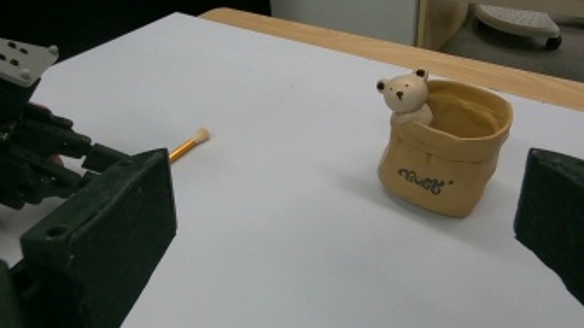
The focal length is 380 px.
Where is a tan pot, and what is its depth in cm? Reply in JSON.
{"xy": [448, 151], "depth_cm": 23.6}
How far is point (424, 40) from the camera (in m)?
1.585
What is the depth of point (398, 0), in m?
1.530
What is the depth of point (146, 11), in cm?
146.6
